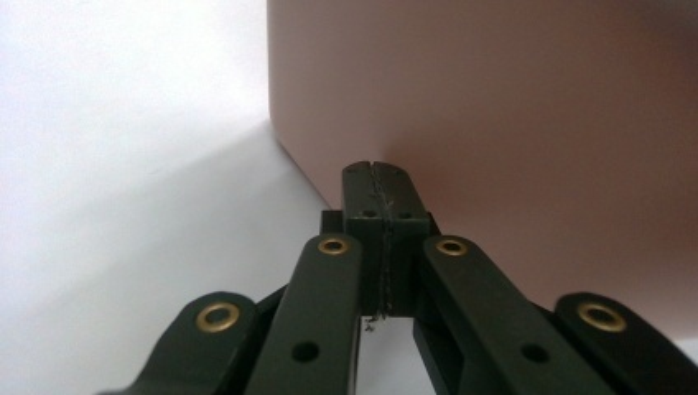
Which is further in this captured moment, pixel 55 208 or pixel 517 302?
pixel 55 208

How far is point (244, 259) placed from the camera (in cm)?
14.1

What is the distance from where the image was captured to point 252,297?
135mm

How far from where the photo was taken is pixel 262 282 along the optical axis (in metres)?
0.138

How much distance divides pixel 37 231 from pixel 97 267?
0.027 metres

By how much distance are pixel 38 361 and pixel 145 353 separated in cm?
3.0

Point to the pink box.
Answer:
[509, 124]

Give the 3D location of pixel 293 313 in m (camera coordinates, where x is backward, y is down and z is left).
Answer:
(-0.058, 0.019, 0.009)

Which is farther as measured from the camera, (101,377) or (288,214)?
(288,214)

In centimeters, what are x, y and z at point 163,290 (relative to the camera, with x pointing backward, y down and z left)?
(-12.9, 3.4, 6.7)

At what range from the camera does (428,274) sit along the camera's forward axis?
0.239 ft

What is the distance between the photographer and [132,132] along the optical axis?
0.160 metres

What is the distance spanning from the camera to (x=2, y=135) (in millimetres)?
147

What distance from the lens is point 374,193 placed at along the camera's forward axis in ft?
0.312

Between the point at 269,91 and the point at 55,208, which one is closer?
the point at 55,208

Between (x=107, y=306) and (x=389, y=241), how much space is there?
104 millimetres

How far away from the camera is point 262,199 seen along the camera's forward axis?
15.6 cm

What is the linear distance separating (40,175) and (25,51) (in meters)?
0.075
